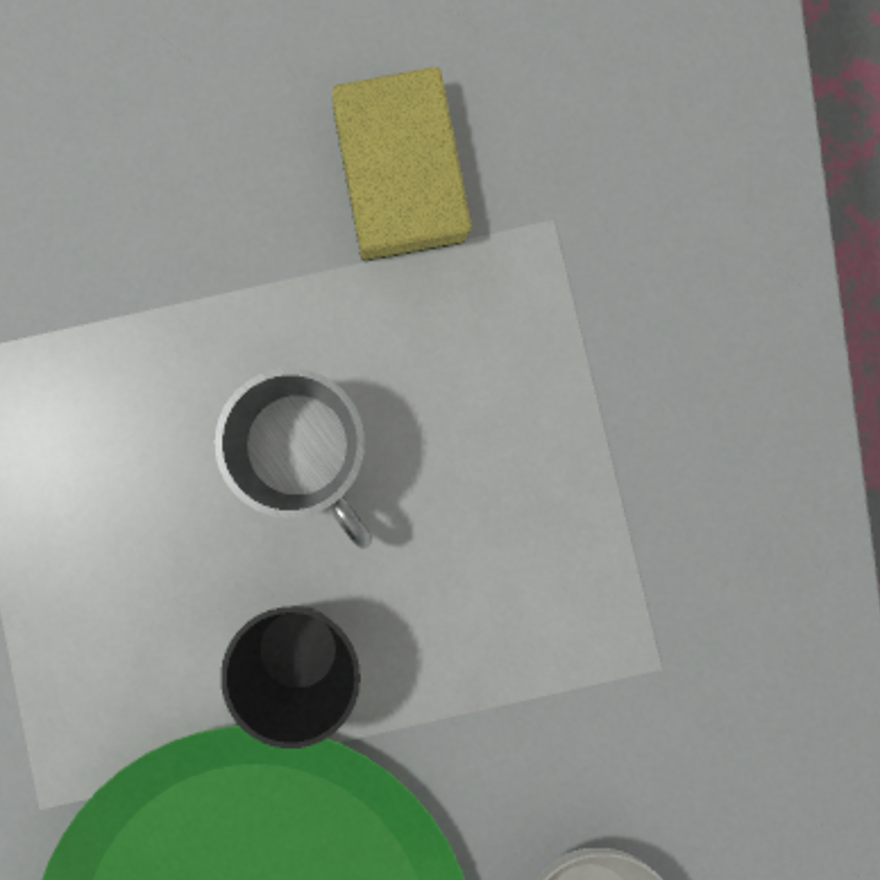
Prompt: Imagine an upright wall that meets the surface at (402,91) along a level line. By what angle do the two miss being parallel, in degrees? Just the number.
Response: 90

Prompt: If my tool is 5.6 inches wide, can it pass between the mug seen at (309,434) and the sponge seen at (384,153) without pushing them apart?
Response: No

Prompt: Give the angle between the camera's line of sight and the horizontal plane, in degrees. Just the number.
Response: 85

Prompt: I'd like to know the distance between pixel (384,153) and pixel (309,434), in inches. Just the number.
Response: 6.7

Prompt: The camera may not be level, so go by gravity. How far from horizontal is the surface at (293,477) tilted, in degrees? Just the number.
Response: 0

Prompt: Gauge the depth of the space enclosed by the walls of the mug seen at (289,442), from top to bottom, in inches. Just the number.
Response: 3.4

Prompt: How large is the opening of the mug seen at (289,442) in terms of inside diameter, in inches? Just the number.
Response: 2.8

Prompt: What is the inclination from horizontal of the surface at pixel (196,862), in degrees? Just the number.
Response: 0

